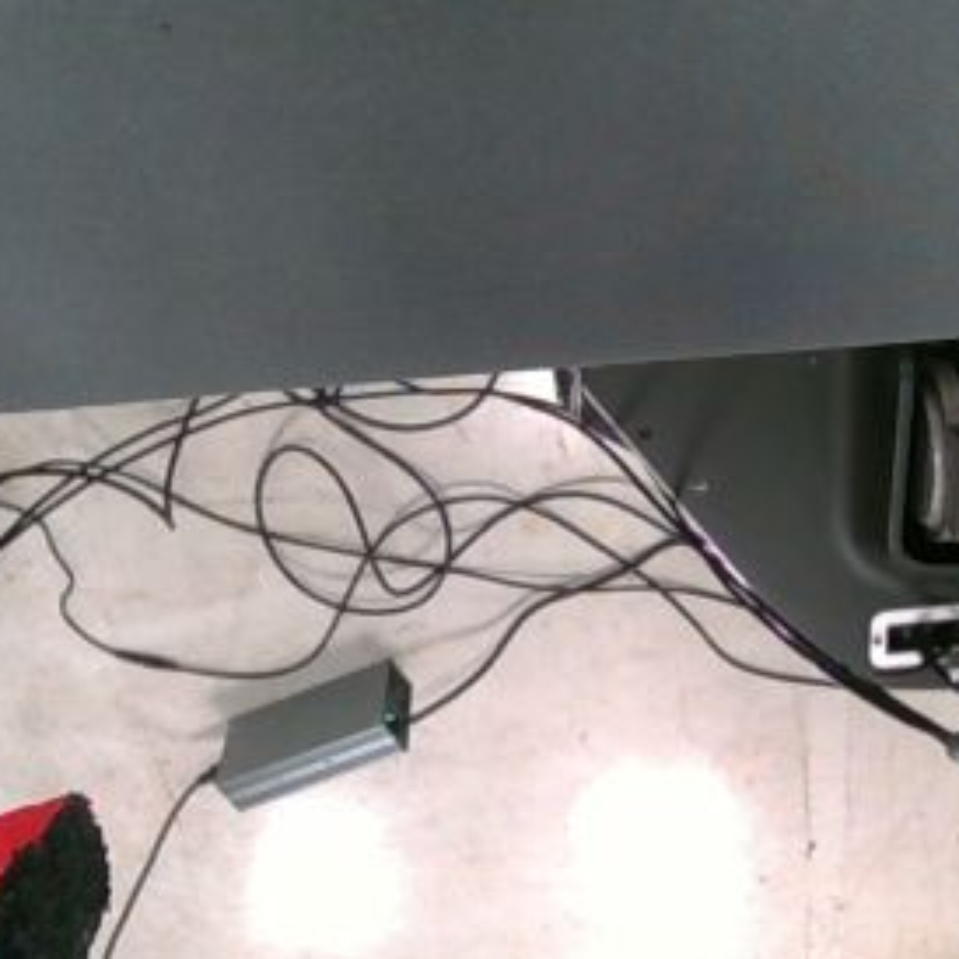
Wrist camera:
the small grey box est. width:
0.10 meters
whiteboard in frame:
no
